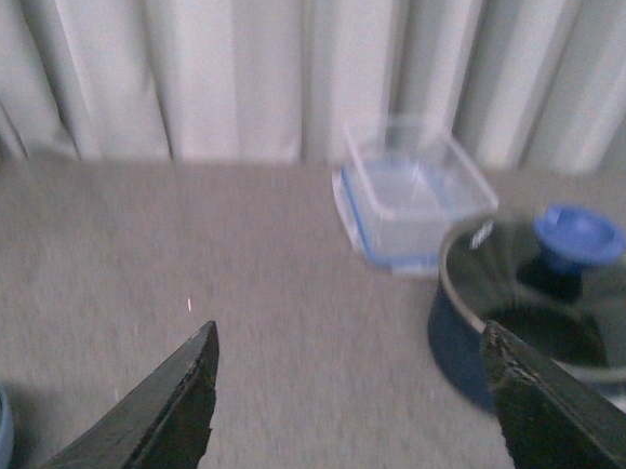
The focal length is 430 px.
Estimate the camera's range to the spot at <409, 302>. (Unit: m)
0.479
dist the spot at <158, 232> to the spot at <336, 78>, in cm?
31.8
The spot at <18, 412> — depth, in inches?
14.5
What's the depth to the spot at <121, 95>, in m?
0.569
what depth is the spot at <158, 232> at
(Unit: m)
0.583
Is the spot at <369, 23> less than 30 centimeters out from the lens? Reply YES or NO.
NO
